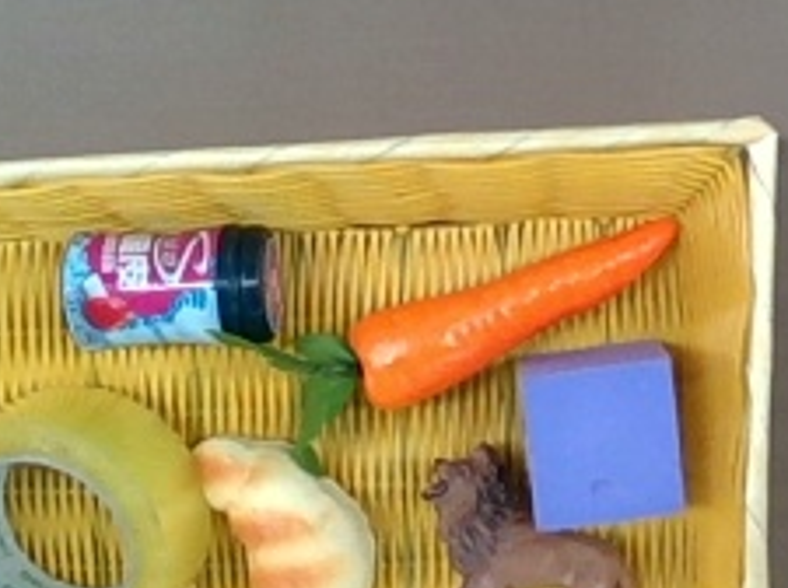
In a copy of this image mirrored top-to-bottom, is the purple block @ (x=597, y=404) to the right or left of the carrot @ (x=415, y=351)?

Right.

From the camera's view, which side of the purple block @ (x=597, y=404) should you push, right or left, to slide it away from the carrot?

Left.

